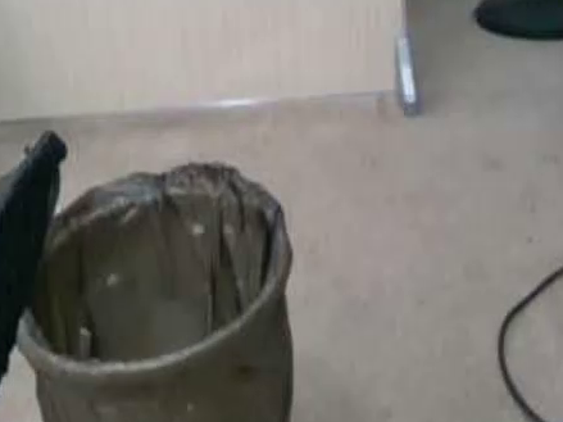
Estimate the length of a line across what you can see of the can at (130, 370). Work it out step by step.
Physical size ≈ 22.5 cm
Endpoints: (32, 370), (293, 370)
Apparent size = 293 - 32 = 261 px
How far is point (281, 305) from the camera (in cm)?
55.4
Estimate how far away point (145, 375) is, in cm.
45.8
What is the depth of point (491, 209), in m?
1.142
